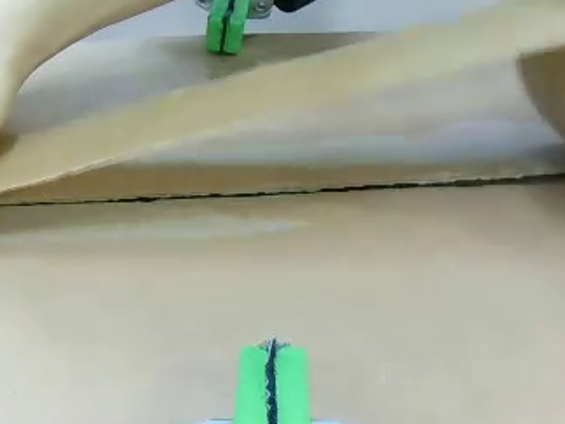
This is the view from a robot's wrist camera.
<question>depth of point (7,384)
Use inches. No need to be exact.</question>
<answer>Somewhere near 6 inches.</answer>
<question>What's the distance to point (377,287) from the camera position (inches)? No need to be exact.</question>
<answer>It's about 7 inches away.</answer>
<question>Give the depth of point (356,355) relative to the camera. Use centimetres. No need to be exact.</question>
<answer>The depth is 16 centimetres.</answer>
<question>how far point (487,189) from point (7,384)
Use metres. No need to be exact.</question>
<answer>Approximately 0.18 metres.</answer>
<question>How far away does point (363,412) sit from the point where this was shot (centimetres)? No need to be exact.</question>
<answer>About 15 centimetres from the camera.</answer>
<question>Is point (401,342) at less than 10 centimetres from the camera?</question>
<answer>Nope</answer>
